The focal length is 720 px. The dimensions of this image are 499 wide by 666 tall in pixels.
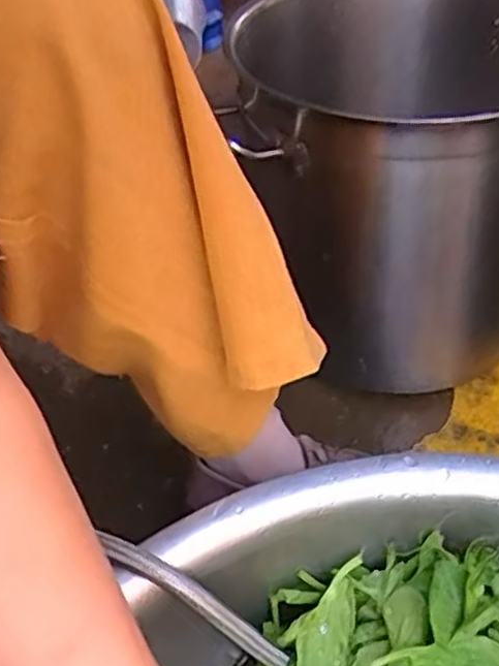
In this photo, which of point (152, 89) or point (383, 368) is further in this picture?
point (383, 368)

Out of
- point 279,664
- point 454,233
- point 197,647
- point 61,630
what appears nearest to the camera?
point 61,630

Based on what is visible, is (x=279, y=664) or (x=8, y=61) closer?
(x=8, y=61)

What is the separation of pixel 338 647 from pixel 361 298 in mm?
281

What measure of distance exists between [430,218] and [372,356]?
14.5cm

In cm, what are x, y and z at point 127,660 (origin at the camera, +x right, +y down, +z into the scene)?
(-5.6, 15.0, 33.0)

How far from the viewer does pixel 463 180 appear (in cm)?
53.8

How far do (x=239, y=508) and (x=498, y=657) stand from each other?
0.559 ft

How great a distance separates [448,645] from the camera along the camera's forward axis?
1.297ft

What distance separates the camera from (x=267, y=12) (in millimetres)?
618

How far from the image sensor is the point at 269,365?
16.88 inches

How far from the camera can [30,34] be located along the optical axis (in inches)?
12.74

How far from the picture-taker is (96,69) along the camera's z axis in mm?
336

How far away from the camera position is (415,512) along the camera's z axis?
440 mm

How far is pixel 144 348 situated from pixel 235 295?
0.062m

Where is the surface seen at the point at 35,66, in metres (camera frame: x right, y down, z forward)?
(-0.096, -0.119, 0.329)

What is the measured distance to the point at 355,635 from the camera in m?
0.432

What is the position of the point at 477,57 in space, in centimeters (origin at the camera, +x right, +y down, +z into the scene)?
(21.9, -26.5, 67.9)

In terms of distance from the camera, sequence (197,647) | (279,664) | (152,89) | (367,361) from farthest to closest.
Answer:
(367,361) > (197,647) > (279,664) > (152,89)

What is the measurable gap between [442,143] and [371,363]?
0.733 ft

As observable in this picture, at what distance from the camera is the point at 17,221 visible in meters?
0.368

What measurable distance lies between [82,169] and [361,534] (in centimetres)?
27.3

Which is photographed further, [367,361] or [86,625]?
[367,361]
